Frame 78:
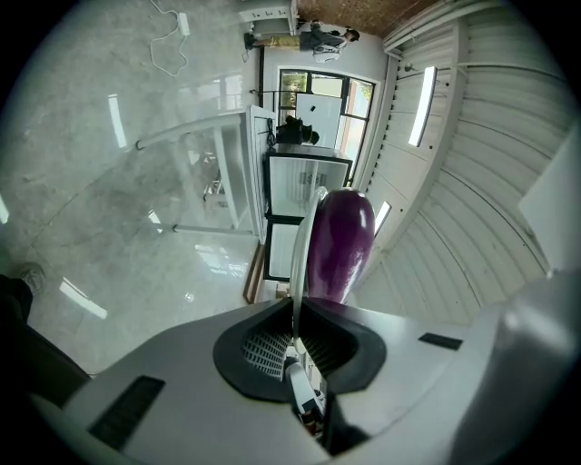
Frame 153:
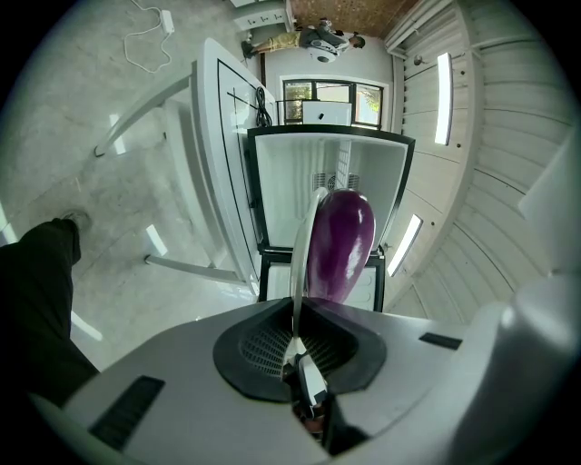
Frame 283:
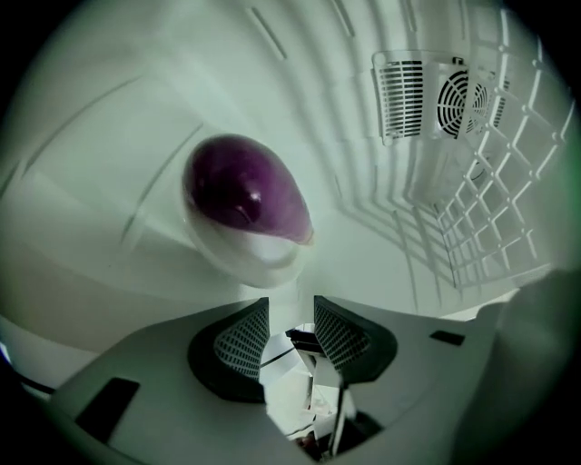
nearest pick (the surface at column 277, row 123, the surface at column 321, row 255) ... the surface at column 277, row 123
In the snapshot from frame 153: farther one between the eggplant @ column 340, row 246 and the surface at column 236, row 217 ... the surface at column 236, row 217
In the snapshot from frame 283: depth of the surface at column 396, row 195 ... 0.21 meters
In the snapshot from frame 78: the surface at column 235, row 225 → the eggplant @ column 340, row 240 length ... 0.98 meters
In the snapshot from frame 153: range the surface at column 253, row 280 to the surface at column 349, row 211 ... 0.50 meters
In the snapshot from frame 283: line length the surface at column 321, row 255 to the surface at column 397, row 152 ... 0.21 meters
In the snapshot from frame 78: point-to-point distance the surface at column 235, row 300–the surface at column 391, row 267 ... 3.11 meters
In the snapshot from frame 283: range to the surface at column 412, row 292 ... 0.16 meters
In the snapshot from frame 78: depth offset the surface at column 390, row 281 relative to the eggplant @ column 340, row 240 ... 2.21 meters
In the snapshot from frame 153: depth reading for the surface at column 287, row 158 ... 0.54 meters
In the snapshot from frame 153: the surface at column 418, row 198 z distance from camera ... 1.90 meters
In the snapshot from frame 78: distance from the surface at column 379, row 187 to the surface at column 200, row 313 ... 4.14 meters
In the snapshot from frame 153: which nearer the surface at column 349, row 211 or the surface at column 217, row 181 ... the surface at column 349, row 211
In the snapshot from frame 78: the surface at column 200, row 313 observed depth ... 1.28 meters
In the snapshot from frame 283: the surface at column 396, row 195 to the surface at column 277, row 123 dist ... 0.23 meters
